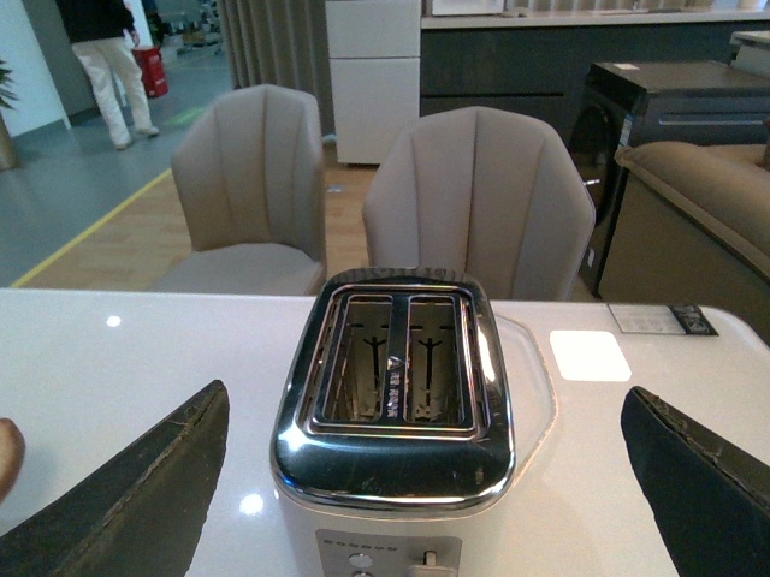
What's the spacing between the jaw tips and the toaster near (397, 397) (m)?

0.225 m

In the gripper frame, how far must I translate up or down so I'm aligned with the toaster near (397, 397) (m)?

down 0.151 m

